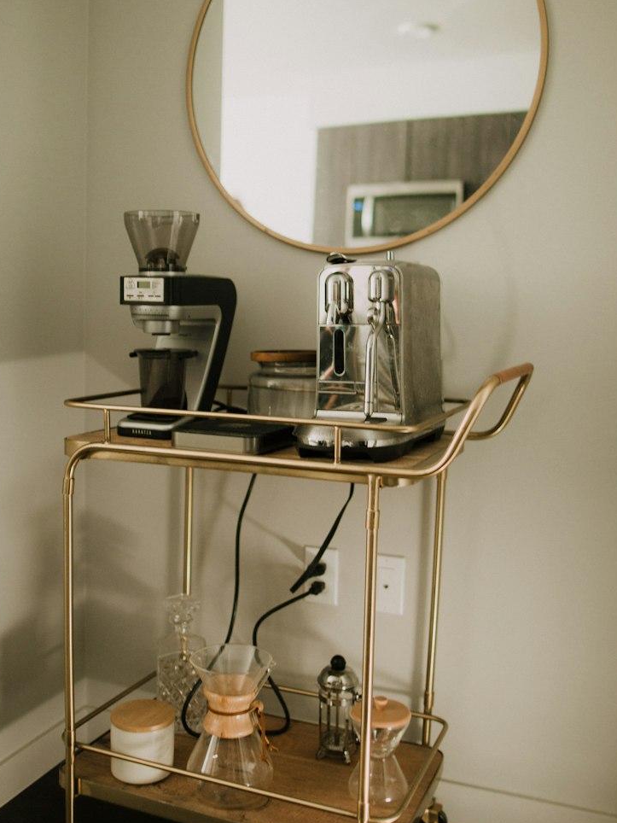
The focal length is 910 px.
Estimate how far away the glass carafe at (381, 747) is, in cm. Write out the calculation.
Edge pixels: (381, 696), (377, 812)
Real size ≈ 17.5 cm
Apparent size = √((381 - 377)² + (812 - 696)²) = 116 px
Distance from the camera = focal length × real size / apparent size = 910 × 17.5 / 116 = 137.3 cm
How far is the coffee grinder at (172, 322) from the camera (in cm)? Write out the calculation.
Edge pixels: (173, 210), (169, 439)
Real size ≈ 37.2 cm
Apparent size = √((173 - 169)² + (439 - 210)²) = 229 px
Distance from the camera = focal length × real size / apparent size = 910 × 37.2 / 229 = 147.8 cm
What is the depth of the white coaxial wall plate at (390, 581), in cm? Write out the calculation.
Edge pixels: (391, 555), (389, 615)
Real size ≈ 10.8 cm
Apparent size = √((391 - 389)² + (615 - 555)²) = 60 px
Distance from the camera = focal length × real size / apparent size = 910 × 10.8 / 60 = 163.8 cm
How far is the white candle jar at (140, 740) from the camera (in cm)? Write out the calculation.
Edge pixels: (144, 698), (144, 785)
Real size ≈ 13.9 cm
Apparent size = 785 - 698 = 87 px
Distance from the camera = focal length × real size / apparent size = 910 × 13.9 / 87 = 145.4 cm
